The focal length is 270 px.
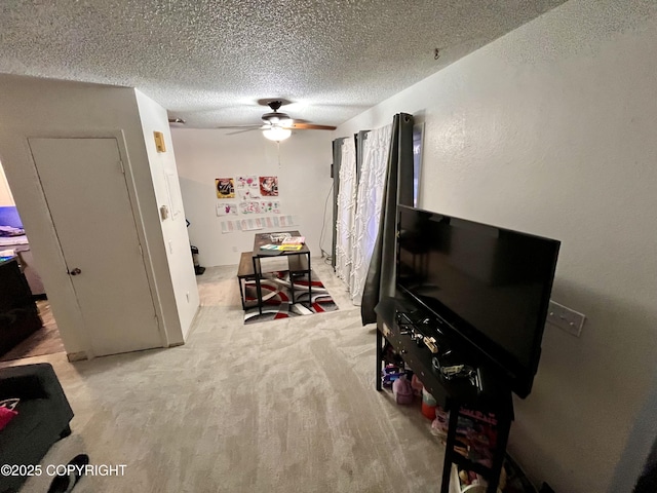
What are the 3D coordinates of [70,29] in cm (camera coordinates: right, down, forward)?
(-112, -94, 118)

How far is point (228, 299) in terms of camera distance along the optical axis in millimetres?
3572

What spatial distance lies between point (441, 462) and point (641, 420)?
0.94m

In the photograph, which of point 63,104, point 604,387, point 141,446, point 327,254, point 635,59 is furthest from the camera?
point 327,254

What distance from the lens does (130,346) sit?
2545mm

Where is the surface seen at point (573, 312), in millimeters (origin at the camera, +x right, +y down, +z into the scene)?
(1044, 282, 1159)

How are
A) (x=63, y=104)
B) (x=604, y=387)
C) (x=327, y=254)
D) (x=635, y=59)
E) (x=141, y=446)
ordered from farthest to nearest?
1. (x=327, y=254)
2. (x=63, y=104)
3. (x=141, y=446)
4. (x=604, y=387)
5. (x=635, y=59)

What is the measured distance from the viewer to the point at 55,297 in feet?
7.55

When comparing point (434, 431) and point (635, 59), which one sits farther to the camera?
point (434, 431)

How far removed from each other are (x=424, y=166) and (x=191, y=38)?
1.72m

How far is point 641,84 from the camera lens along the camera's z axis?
0.91 meters

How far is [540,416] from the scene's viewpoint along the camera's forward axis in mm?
1370

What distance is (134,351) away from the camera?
8.39ft

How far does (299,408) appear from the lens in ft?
6.22

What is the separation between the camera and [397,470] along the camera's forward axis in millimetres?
1489

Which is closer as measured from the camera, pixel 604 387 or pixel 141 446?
pixel 604 387

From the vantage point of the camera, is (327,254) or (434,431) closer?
(434,431)

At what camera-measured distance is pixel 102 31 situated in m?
1.21

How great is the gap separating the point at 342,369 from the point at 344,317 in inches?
32.5

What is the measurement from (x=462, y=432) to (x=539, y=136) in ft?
4.92

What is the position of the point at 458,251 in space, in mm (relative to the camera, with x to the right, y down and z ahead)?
(671, 24, 1403)

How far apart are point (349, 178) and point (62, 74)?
265cm

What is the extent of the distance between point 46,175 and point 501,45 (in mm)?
3147
